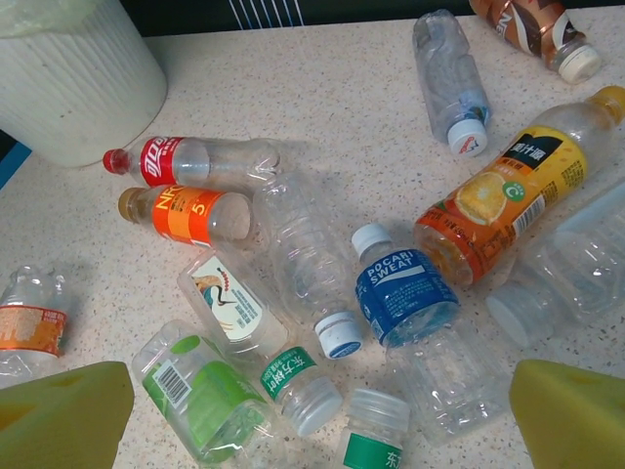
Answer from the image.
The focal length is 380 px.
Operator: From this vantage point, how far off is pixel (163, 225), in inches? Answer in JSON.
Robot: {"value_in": 14.6}
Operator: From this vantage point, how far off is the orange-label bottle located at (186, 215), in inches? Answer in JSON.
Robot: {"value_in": 13.8}
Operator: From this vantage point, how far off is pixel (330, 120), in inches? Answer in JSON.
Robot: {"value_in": 17.5}
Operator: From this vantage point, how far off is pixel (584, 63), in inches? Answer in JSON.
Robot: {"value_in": 13.8}
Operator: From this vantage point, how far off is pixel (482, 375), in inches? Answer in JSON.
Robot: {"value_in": 10.0}
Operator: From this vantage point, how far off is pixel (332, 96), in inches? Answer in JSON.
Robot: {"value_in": 18.3}
